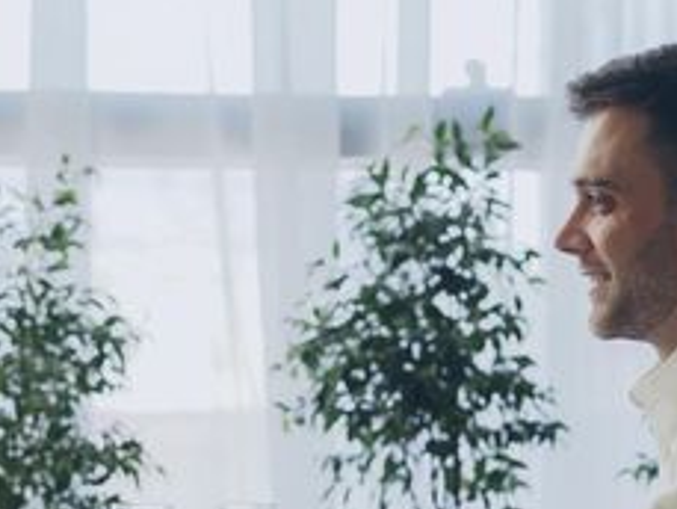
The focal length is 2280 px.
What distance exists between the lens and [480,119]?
4414 mm

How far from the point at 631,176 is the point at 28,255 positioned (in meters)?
2.29

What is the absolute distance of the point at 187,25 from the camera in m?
4.46

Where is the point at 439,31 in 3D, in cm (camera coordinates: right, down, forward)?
(20, -44, 452)

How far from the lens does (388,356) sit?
392 centimetres

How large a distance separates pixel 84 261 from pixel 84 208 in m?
0.11

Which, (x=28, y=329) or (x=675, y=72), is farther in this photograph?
(x=28, y=329)

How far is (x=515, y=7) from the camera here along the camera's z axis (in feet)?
14.9

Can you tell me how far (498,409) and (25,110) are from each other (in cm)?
111

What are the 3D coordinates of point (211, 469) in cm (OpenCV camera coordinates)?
(-24, 41, 436)

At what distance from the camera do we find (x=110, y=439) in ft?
13.1

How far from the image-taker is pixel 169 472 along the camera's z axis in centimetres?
434

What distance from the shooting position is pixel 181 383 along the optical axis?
14.3 ft

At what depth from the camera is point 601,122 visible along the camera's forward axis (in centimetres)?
222

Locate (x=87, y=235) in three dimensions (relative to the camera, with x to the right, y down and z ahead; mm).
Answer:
(-478, -37, 4322)

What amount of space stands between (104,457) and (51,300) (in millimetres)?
292

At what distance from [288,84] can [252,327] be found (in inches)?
18.8

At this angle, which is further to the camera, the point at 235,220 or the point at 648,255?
the point at 235,220

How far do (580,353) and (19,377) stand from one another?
1.13 metres

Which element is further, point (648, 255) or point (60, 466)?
point (60, 466)

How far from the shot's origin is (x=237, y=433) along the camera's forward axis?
437cm
